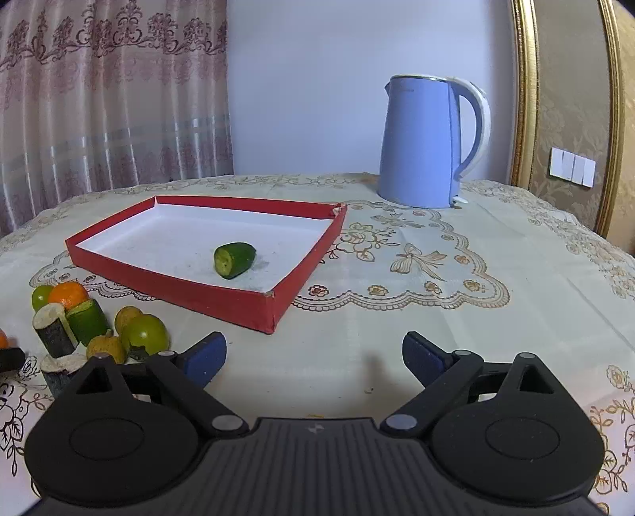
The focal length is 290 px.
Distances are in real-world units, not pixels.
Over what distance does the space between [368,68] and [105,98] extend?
0.982 metres

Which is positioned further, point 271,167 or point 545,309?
point 271,167

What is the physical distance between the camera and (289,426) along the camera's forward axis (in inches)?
2.21

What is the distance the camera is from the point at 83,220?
457 mm

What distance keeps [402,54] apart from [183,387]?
44.75 inches

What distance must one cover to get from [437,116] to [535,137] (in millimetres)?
540

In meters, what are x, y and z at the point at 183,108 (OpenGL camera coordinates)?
(-0.575, 0.687, -1.082)

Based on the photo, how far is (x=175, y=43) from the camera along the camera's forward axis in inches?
36.33

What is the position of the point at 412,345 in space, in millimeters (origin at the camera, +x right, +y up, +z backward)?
(42, -34, -120)

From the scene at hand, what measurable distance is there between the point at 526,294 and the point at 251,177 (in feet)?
1.954

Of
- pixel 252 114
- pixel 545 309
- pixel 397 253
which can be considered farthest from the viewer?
pixel 252 114

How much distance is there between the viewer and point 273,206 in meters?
0.371

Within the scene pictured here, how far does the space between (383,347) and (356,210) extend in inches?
11.29

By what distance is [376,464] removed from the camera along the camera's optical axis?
0.045m

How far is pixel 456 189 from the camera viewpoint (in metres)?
0.462

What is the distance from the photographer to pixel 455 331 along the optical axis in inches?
8.09

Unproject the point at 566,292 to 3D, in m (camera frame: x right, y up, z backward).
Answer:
(0.276, -0.030, -0.239)

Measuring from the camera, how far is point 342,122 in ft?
3.453

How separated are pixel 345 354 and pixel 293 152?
1.144m

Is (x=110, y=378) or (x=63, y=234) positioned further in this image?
(x=63, y=234)

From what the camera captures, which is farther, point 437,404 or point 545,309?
point 545,309

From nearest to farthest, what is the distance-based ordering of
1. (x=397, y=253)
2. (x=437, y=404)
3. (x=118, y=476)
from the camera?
(x=118, y=476) → (x=437, y=404) → (x=397, y=253)

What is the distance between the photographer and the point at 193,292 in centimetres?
21.3
